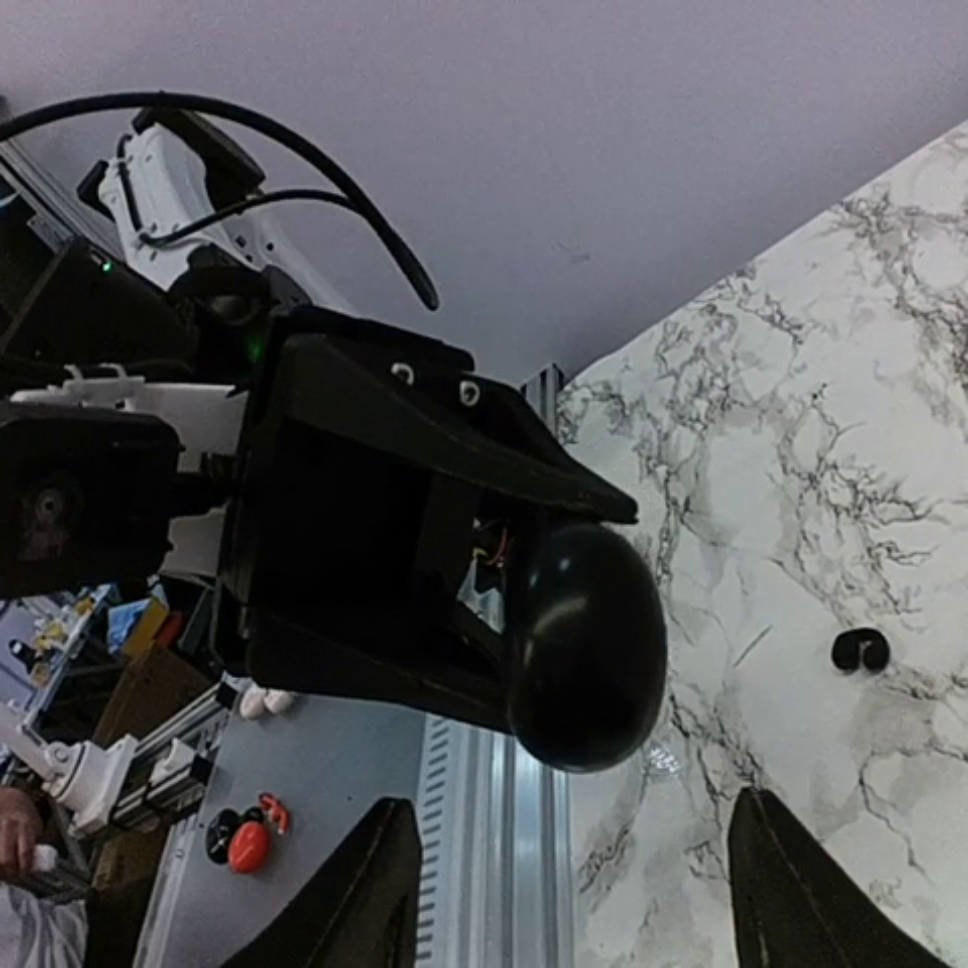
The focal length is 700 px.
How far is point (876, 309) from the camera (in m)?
0.458
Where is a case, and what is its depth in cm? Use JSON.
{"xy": [583, 646], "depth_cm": 9.5}
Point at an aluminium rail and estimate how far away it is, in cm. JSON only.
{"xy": [487, 848], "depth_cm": 36.2}
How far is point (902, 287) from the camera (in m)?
0.453
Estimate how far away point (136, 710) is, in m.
2.178
